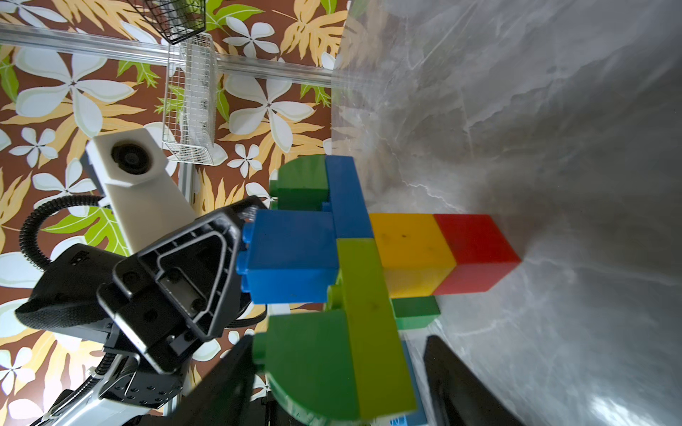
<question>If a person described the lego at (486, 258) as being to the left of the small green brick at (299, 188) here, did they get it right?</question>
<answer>no</answer>
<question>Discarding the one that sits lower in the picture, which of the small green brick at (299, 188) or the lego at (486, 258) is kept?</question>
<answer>the small green brick</answer>
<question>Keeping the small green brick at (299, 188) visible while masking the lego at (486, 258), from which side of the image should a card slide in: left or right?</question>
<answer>right</answer>
